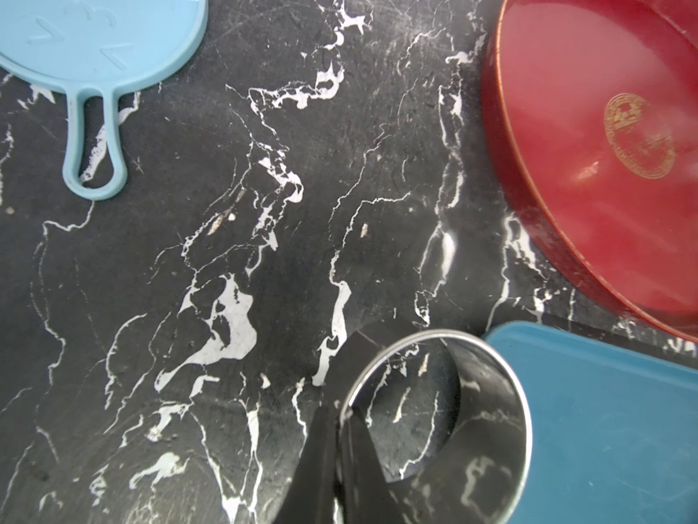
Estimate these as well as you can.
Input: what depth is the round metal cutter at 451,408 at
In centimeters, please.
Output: around 16.6 cm
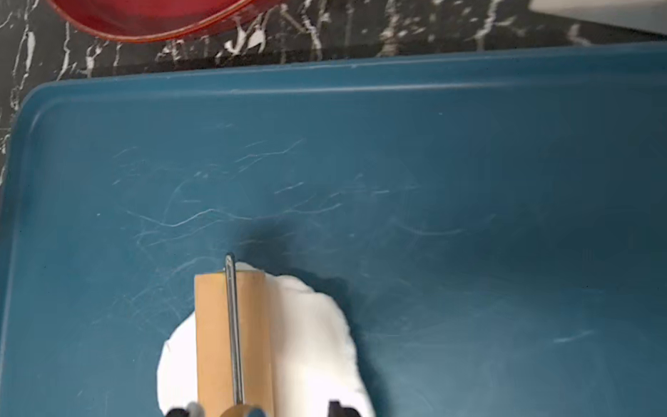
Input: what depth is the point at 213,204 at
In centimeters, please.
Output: around 23.5 cm
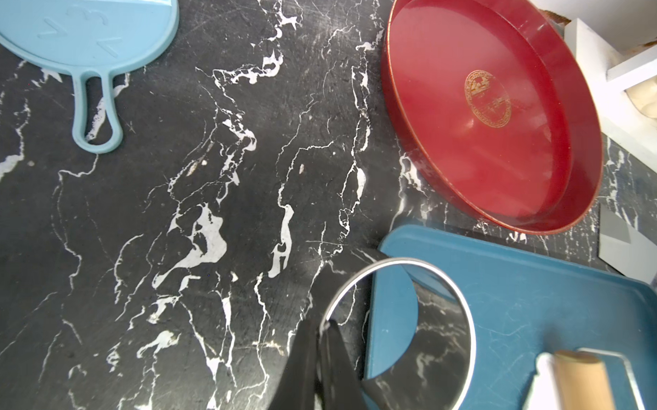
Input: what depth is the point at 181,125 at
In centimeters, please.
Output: around 17.4 cm
